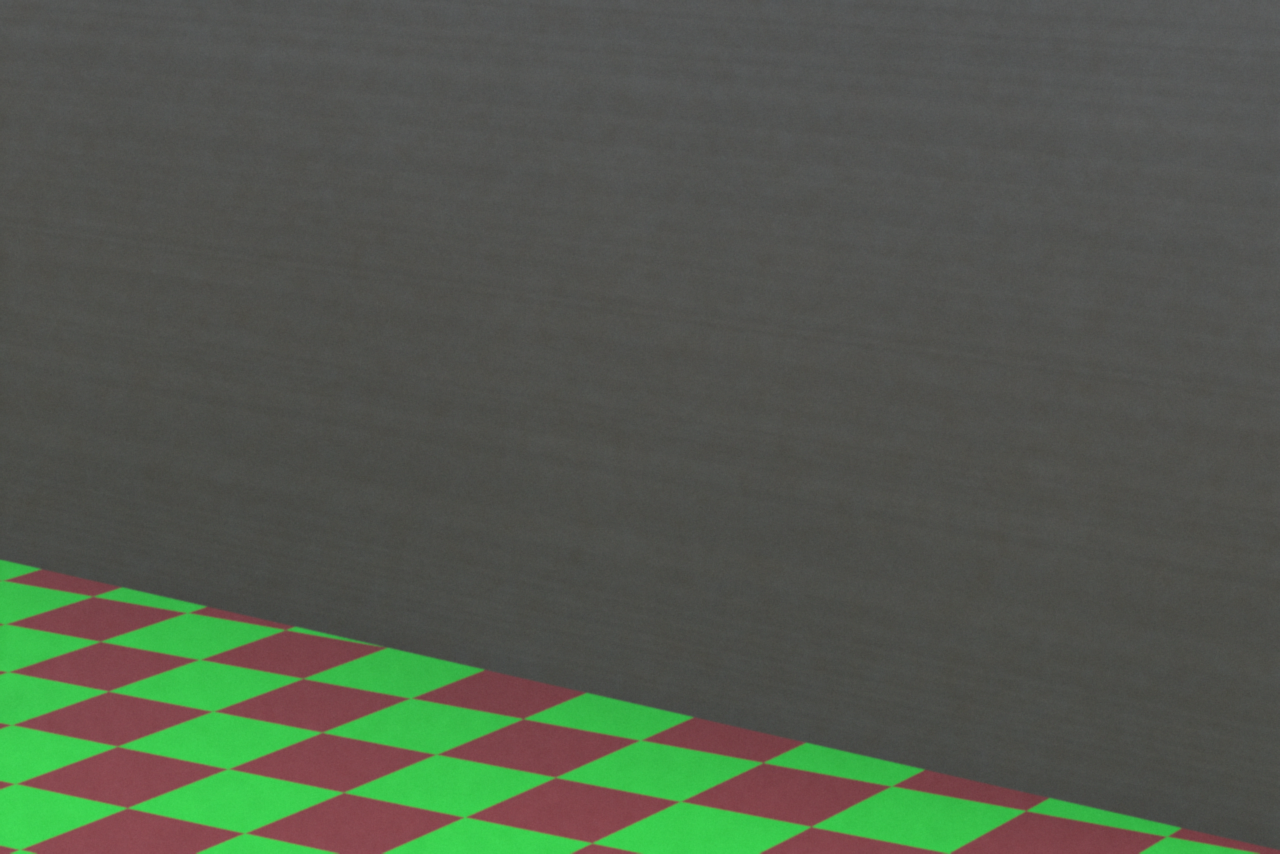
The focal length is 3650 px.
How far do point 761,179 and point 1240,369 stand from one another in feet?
0.211

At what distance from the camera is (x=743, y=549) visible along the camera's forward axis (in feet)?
1.377

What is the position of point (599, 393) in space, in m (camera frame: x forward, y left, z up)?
(0.430, 0.005, 0.004)

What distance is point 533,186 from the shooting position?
432 mm

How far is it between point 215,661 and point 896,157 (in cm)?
11.7

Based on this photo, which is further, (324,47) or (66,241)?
(66,241)

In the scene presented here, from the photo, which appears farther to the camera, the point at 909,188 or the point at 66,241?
the point at 66,241

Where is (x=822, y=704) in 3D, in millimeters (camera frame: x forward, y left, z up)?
(416, -21, -32)

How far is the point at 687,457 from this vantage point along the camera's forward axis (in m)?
0.423

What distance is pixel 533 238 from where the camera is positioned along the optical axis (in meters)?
0.433

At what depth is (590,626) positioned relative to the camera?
438 millimetres

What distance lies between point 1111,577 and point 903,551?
27 mm

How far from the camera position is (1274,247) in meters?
0.366

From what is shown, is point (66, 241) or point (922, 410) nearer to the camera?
point (922, 410)

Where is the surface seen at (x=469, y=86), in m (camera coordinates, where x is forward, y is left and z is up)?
(0.436, 0.020, 0.041)

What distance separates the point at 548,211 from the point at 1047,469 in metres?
0.075

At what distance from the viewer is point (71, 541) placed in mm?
500

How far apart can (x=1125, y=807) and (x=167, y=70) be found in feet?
0.537

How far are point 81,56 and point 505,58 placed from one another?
7.7cm

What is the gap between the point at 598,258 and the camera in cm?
42.7

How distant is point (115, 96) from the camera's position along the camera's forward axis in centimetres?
47.8

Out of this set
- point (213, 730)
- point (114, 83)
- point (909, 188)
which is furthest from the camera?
point (114, 83)

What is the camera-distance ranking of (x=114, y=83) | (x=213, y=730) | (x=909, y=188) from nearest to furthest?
(x=909, y=188)
(x=213, y=730)
(x=114, y=83)
